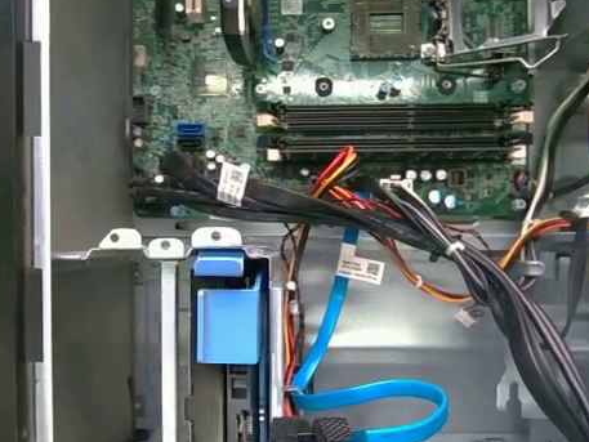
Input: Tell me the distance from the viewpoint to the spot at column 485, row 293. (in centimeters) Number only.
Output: 25
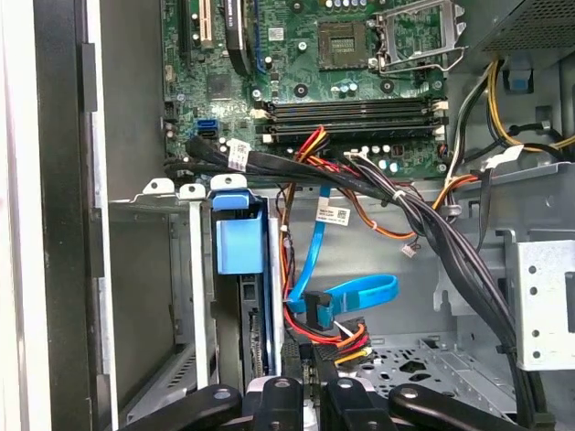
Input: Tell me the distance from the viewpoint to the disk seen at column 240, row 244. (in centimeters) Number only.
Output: 17
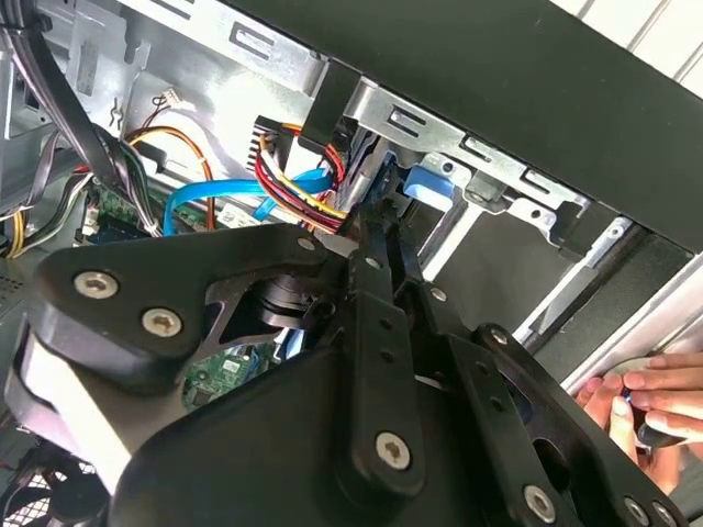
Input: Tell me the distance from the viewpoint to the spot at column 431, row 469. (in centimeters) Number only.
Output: 7
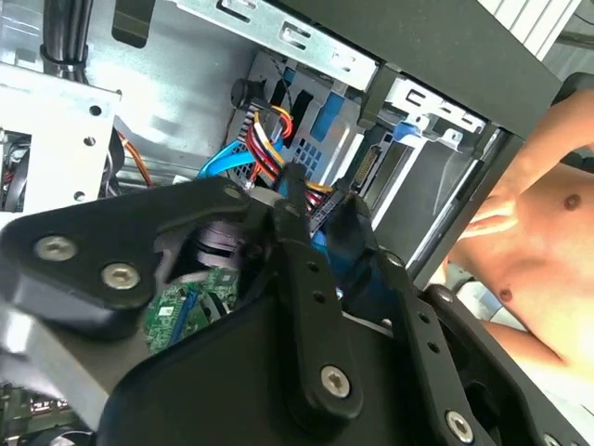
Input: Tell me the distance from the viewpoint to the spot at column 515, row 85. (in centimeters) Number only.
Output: 19
